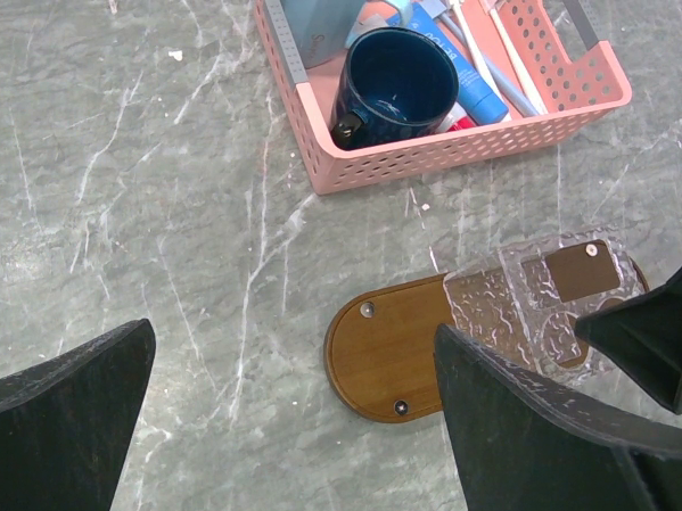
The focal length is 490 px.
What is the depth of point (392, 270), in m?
0.421
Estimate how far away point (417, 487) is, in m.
0.375
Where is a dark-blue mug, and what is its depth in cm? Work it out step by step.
Location: (399, 79)
Endpoints: (338, 94), (456, 72)
Span in the image = √((456 − 338)² + (94 − 72)²) = 120 px
Physical span ≈ 9.4 cm
Depth = focal length × physical span / span in the image = 490 × 9.4 / 120 = 38.4 cm
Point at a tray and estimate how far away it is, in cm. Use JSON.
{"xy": [585, 90], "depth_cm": 45.5}
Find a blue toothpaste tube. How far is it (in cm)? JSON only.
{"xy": [482, 102], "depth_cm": 45.8}
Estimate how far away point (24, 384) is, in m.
0.093
